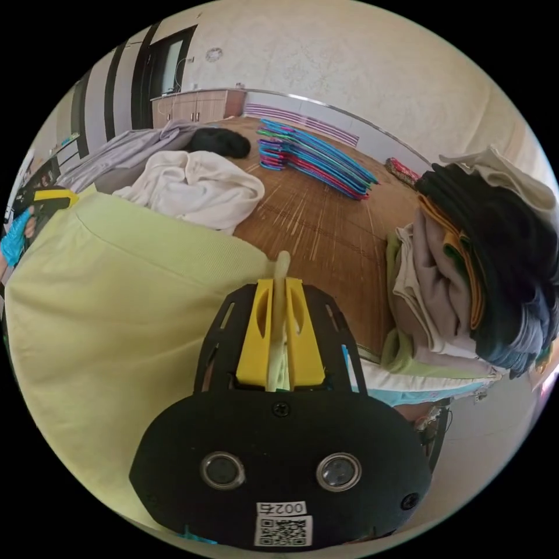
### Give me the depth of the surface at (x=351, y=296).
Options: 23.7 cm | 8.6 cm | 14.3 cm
23.7 cm

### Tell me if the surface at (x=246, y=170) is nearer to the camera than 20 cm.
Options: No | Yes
No

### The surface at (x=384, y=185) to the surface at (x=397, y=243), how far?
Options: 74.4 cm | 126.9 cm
74.4 cm

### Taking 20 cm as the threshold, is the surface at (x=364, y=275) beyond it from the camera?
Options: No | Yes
Yes

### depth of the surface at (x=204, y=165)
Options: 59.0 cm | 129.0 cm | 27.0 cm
27.0 cm

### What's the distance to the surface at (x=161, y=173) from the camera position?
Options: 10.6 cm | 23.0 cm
23.0 cm

